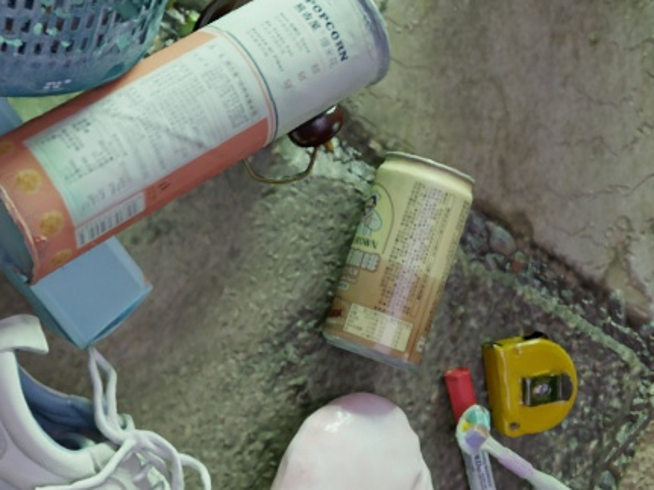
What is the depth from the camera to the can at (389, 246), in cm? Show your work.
Edges: (432, 160), (367, 356)
Physical span parallel to the image plane: about 11.9 cm
Span in pixels = sqrt((432 - 367)^2 + (356 - 160)^2) = 206 px
Focal length: about 1390 px
Depth = focal length * physical span / span in pixels = 1390 * 11.9 / 206 = 80.3 cm
